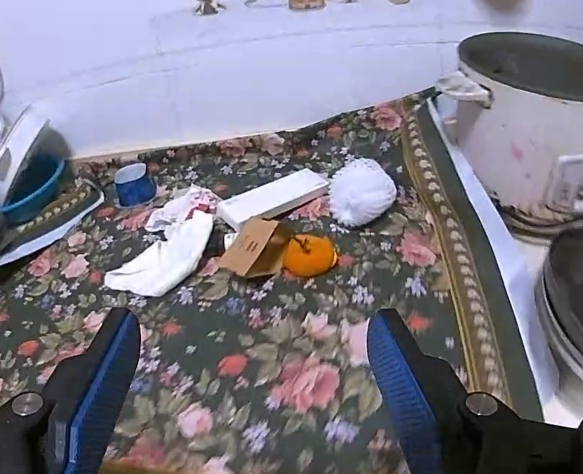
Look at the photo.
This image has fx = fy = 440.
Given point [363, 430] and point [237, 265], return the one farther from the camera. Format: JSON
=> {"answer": "point [237, 265]"}
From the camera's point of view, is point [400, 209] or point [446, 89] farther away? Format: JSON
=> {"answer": "point [400, 209]"}
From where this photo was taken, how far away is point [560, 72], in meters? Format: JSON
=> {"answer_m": 0.402}
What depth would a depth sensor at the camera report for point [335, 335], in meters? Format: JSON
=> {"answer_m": 0.417}
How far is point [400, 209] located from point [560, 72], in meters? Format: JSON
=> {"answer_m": 0.268}
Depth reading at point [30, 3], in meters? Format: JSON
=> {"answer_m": 0.539}
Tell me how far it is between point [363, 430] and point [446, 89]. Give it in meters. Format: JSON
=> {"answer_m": 0.350}
